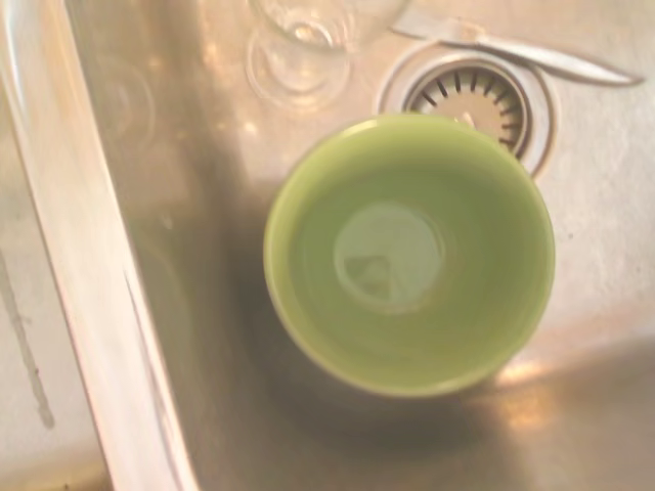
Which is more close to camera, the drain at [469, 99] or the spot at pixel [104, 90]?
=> It looks like the spot at pixel [104, 90] is nearer.
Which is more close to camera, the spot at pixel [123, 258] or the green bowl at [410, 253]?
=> It looks like the spot at pixel [123, 258] is nearer.
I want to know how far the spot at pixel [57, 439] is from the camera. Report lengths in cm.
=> Around 41.8 centimeters.
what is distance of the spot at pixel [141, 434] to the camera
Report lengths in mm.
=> Roughly 222 millimeters from the viewpoint.
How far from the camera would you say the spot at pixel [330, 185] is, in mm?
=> Estimated at 357 millimeters.
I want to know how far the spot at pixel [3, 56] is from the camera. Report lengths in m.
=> I'd estimate 0.217 meters.
